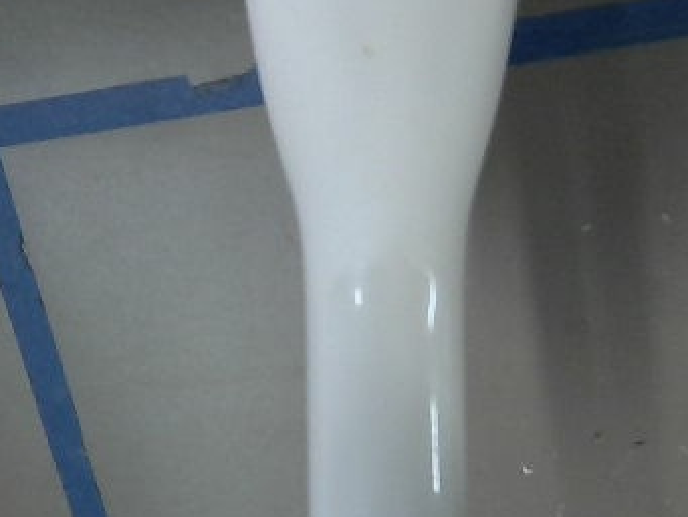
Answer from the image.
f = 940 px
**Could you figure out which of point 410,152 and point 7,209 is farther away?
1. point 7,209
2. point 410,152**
1

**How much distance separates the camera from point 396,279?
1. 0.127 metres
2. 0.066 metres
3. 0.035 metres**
1

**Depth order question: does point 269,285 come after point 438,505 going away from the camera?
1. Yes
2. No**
1

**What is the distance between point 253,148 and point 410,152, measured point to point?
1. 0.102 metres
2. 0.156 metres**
1

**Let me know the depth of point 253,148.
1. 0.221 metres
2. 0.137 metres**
1

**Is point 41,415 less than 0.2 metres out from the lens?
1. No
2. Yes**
1

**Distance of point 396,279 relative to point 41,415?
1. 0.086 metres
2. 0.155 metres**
2

